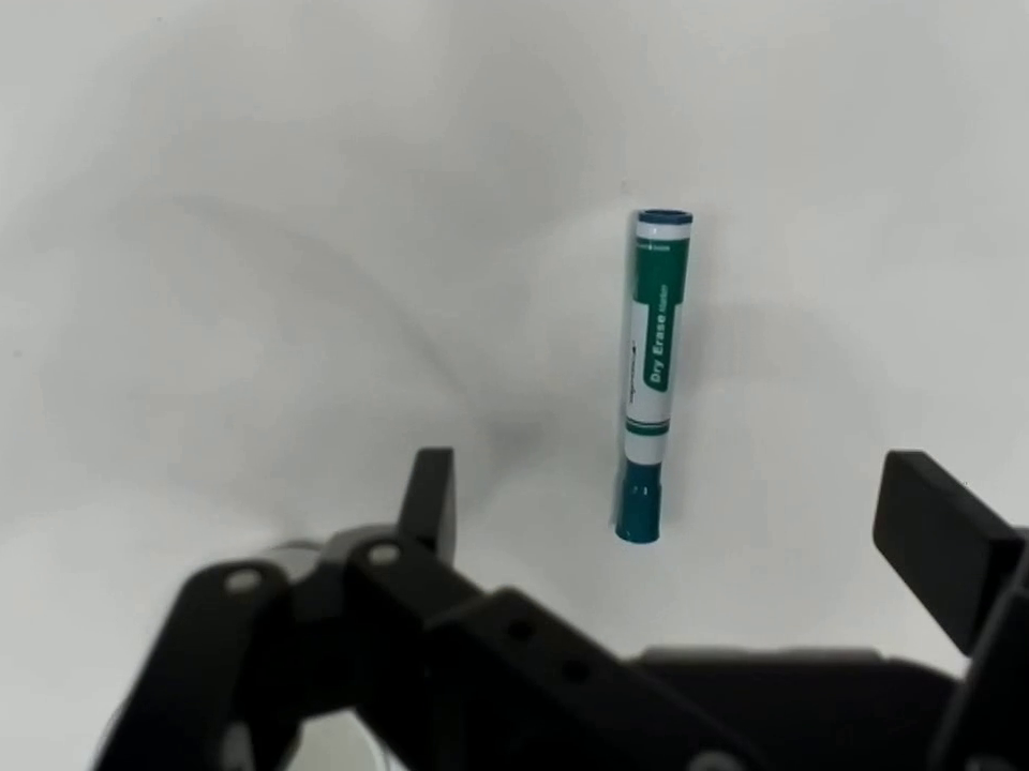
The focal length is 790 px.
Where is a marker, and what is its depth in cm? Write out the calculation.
Position in the image: (656, 364)
Edge pixels: (628, 542), (663, 209)
Span in pixels = √((663 − 628)² + (542 − 209)²) = 335 px
Physical span ≈ 13.0 cm
Depth = focal length × physical span / span in pixels = 790 × 13.0 / 335 = 30.7 cm
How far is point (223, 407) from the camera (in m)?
0.297
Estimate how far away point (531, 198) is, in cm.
27.7
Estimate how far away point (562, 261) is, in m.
0.286
